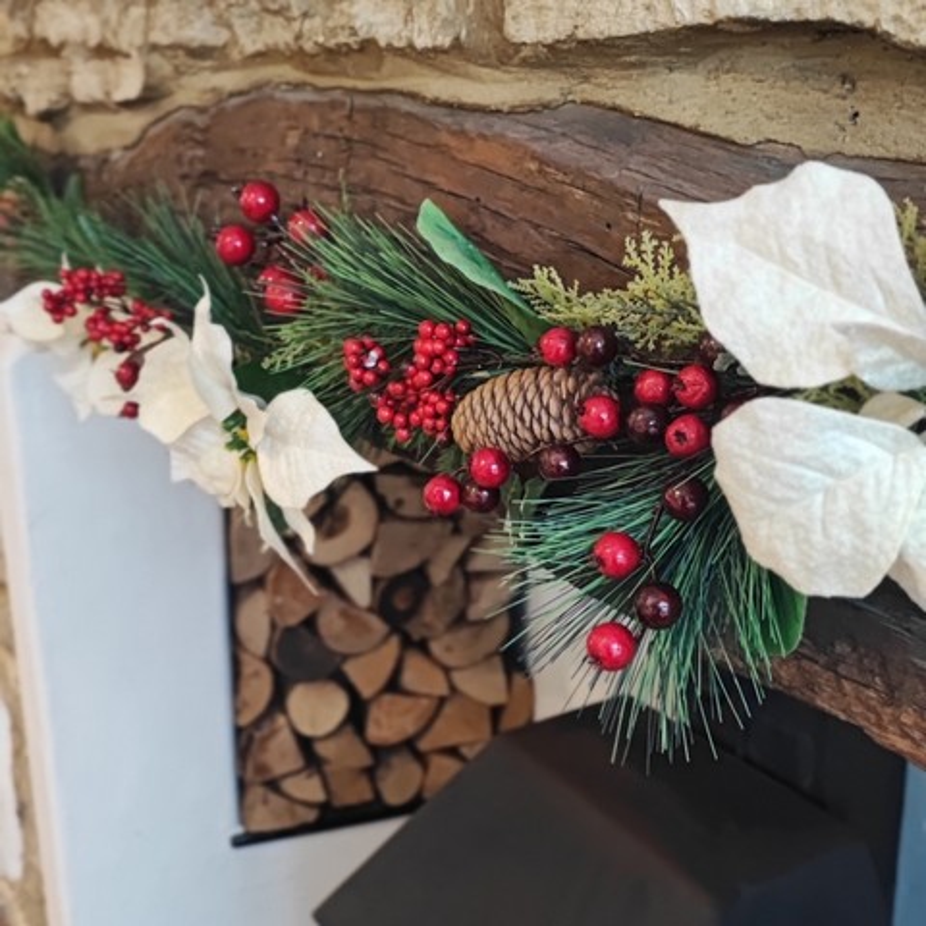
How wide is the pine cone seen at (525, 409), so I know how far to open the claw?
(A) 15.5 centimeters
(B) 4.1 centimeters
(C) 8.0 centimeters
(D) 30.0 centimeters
B
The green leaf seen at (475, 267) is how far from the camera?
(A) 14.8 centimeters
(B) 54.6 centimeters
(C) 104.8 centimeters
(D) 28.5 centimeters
C
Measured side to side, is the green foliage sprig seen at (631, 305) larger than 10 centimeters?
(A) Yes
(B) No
B
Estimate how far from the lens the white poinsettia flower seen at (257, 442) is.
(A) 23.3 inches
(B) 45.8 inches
B
